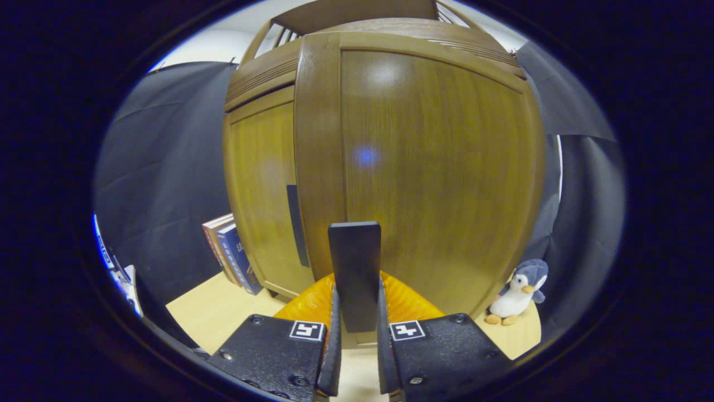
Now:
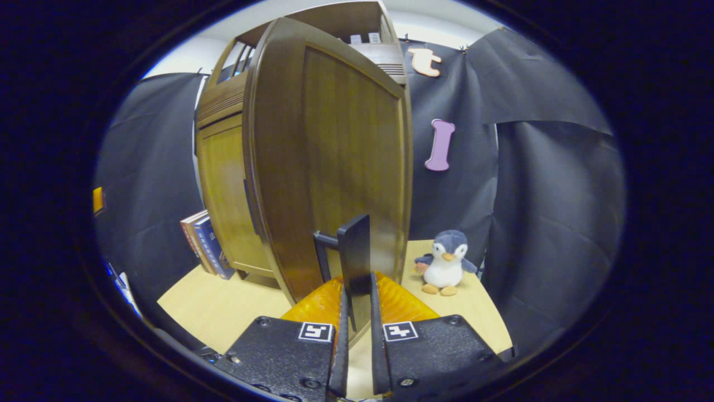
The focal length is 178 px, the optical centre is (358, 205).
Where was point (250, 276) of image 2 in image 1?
[281, 296]
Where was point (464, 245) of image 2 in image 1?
[545, 277]
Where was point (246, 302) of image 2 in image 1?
hidden
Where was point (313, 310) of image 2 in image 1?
on the gripper
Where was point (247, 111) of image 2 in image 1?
moved
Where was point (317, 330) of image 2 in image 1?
on the gripper
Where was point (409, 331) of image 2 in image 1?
on the gripper
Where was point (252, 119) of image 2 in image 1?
moved
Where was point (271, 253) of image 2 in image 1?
moved
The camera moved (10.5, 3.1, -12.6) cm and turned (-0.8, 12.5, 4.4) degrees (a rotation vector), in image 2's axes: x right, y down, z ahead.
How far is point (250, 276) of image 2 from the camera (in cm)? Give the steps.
Same point in image 1: (281, 296)
Lens distortion: too large to triangulate
Depth ≈ 54.4 cm
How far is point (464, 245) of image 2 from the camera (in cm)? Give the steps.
Same point in image 1: (545, 277)
Lens distortion: too large to triangulate
Depth ≈ 40.2 cm
